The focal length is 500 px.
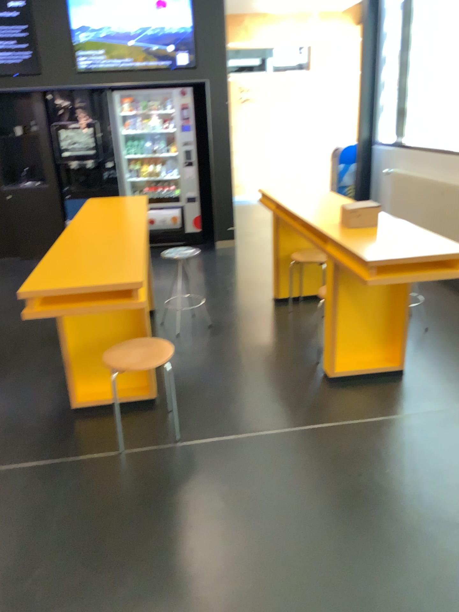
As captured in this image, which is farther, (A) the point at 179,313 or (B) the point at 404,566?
(A) the point at 179,313

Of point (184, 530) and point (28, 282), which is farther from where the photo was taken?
point (28, 282)

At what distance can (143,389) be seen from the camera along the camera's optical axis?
286 cm

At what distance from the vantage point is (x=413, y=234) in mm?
2686

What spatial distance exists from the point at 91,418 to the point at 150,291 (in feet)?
6.32

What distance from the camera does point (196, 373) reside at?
10.5 ft

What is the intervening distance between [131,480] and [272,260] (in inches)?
90.8

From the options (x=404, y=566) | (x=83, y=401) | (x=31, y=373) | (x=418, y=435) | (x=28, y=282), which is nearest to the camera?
(x=404, y=566)

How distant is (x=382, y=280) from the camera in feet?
7.69

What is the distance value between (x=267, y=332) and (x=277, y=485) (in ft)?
5.43

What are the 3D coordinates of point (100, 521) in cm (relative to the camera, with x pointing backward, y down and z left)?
(-206, 91, 52)

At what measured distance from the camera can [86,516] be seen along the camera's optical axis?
2.09m

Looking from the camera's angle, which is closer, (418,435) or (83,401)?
(418,435)

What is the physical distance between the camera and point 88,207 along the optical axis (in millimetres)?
3871

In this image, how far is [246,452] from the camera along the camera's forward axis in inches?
96.3

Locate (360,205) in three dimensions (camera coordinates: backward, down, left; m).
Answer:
(-2.92, -0.54, -0.77)

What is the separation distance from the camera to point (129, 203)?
385 cm

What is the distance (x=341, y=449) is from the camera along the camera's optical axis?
7.96 feet

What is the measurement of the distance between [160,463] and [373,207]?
5.87 feet

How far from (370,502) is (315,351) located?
144cm

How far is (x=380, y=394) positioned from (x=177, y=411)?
116 cm

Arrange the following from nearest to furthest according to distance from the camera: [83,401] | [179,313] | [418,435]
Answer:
1. [418,435]
2. [83,401]
3. [179,313]

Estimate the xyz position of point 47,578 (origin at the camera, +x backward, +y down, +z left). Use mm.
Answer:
(-1818, 1006, 651)
